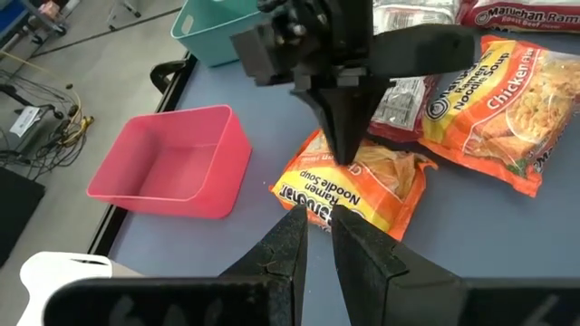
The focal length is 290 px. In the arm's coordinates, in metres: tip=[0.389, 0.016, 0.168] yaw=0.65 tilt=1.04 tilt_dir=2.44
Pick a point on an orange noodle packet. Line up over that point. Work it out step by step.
Orange noodle packet: at (357, 185)
Where the gripper would land: (379, 309)
Offset right in the image ≈ 0.003 m
Offset up in the image ≈ 0.090 m
Image right, in the arm's axes = (cos(yaw), sin(yaw)) = (cos(0.65), sin(0.65)) = (0.796, 0.605)
Image up, in the arm's axes = (-sin(yaw), cos(yaw)) = (-0.605, 0.796)
Move = offset right * image right + offset up * image up = 0.003 * (0.796, 0.605) + 0.090 * (-0.605, 0.796) = (-0.052, 0.073) m
Target = tip + move = (0.389, 0.016) + (-0.052, 0.073) = (0.337, 0.089) m
Length of the move = sqrt((-0.052)^2 + 0.073^2) = 0.090 m
Already lined up (within 0.02 m)? 0.090 >= 0.02, so no
